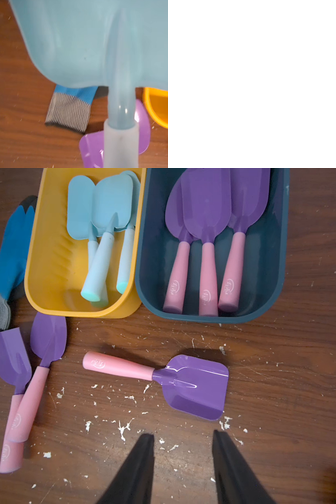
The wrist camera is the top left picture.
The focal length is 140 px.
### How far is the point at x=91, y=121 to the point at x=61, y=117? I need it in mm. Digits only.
56

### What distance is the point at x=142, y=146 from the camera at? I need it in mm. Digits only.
249

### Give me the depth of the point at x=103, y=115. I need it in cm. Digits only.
27.6

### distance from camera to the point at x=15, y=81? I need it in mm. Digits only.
314

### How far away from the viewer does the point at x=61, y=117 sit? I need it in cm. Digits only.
27.8

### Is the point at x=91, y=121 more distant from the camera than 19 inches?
nope

